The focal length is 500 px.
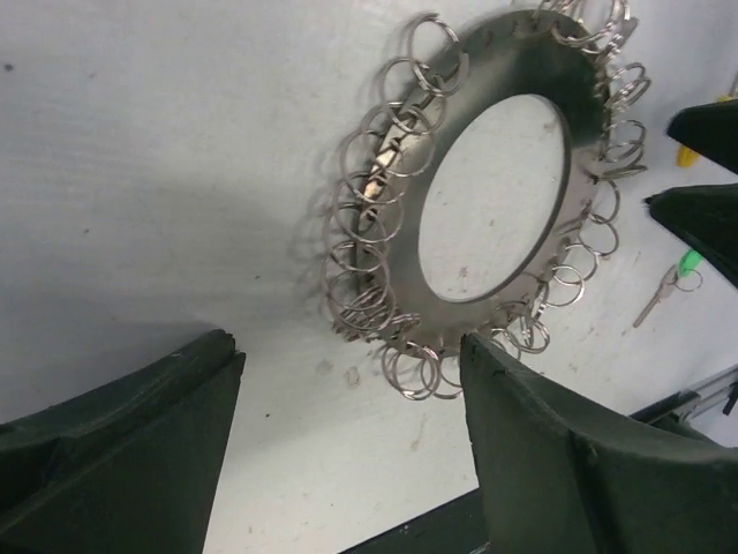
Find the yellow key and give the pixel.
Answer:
(686, 152)

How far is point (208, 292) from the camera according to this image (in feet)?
0.461

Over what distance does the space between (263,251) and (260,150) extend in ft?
0.096

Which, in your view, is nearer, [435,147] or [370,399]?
[435,147]

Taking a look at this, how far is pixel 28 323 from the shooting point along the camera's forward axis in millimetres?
115

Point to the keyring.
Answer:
(494, 196)

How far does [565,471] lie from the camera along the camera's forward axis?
68mm

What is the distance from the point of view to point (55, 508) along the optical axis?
0.063 meters

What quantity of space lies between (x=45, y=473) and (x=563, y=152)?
0.214 metres

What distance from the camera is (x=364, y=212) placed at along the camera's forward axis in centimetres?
16.1

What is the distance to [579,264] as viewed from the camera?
0.270 metres

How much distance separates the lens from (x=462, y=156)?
18.0 cm

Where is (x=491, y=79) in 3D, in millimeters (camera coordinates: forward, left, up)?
(172, -42, 68)

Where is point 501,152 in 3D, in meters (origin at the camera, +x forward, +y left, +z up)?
(0.192, -0.050, 0.047)

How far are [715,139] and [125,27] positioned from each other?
25.1 cm

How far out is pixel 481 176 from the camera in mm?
190

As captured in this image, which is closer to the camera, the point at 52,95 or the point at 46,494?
the point at 46,494

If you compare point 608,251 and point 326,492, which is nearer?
point 326,492

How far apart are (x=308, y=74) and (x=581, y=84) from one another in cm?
12.2
